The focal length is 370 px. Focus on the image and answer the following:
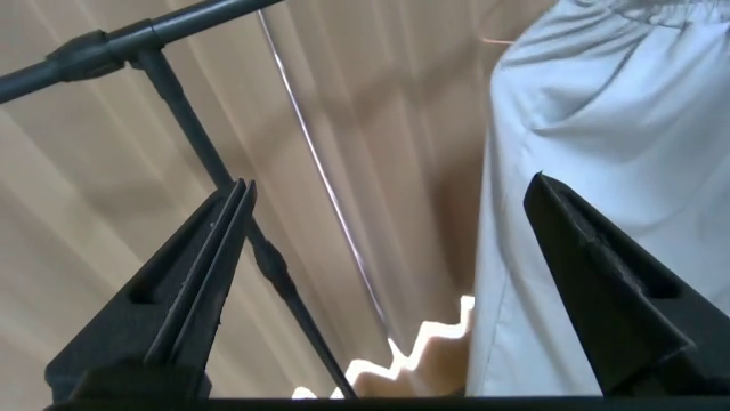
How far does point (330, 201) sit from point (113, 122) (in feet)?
1.31

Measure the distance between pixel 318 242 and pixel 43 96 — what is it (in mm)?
536

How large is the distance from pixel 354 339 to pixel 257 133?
0.70 m

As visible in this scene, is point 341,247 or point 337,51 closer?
point 337,51

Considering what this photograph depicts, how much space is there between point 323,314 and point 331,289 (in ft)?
0.34

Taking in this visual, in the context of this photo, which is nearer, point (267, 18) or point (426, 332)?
point (267, 18)

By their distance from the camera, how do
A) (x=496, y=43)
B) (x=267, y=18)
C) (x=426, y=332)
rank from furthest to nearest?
1. (x=426, y=332)
2. (x=496, y=43)
3. (x=267, y=18)

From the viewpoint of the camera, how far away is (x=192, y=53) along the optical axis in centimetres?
55.9

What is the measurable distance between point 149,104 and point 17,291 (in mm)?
405

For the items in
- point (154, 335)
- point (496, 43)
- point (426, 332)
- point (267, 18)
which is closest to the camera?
point (154, 335)

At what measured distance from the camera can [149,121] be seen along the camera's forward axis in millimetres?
567

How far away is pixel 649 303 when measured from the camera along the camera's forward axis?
0.10 meters

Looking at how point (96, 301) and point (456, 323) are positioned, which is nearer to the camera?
point (96, 301)

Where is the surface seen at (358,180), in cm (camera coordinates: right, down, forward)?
(-0.3, -5.2, 78.1)

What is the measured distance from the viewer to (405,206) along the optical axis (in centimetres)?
87.3

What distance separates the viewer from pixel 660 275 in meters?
0.11

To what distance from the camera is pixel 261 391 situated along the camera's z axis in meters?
1.06

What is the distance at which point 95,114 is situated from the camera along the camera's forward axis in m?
0.54

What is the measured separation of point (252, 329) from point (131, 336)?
883mm

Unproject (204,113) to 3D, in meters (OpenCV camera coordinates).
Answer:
(-0.255, -0.151, 0.607)

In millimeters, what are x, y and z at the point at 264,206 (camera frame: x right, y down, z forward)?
(-198, 0, 764)

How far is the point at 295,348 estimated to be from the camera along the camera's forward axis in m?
1.00

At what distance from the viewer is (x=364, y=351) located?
1130 mm
